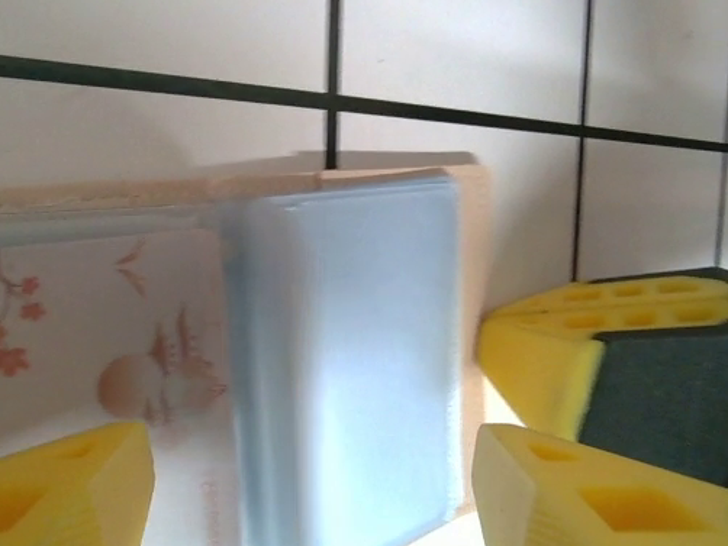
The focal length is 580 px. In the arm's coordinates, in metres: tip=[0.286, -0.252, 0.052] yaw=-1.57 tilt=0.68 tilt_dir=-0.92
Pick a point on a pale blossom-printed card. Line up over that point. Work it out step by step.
Pale blossom-printed card: at (35, 342)
Where the gripper would land: (227, 392)
Gap right in the image ≈ -0.037 m
Gap up in the image ≈ 0.015 m
Image right, in the arm's axes = (cos(yaw), sin(yaw)) = (cos(-1.57), sin(-1.57)) = (0.001, -1.000)
Image up, in the arm's axes = (-sin(yaw), cos(yaw)) = (1.000, 0.001)
Move = gap right × image right + gap up × image up = -0.037 × (0.001, -1.000) + 0.015 × (1.000, 0.001) = (0.015, 0.037) m
Target = tip + move = (0.286, -0.252) + (0.015, 0.037) = (0.301, -0.215) m
Length of the move = √(0.015² + 0.037²) = 0.040 m
Lined up before the move (within 0.02 m)? 0.040 ≥ 0.02, so no
